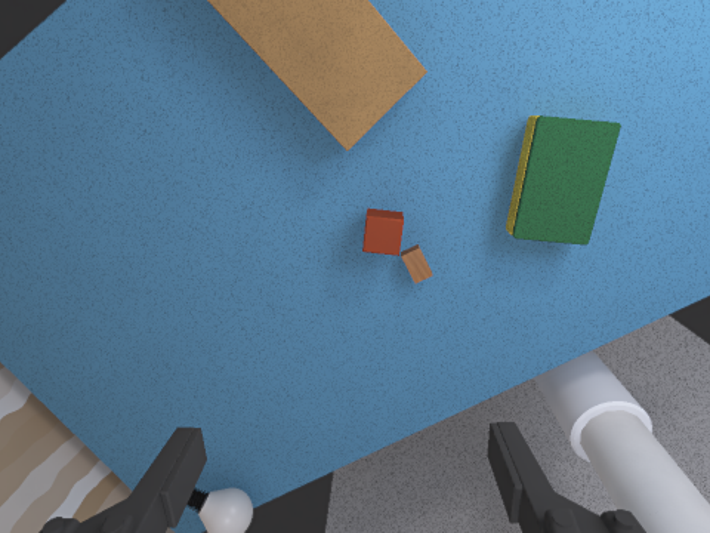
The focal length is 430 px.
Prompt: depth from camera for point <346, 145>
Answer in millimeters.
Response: 377

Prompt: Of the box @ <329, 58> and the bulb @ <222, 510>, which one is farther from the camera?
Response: bulb

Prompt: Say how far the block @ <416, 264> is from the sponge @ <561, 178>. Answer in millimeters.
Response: 153

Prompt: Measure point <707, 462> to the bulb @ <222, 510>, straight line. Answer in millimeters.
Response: 672

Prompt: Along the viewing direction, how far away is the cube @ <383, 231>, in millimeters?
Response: 402

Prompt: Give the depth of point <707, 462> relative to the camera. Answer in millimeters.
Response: 608

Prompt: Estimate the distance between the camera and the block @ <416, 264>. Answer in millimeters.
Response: 434

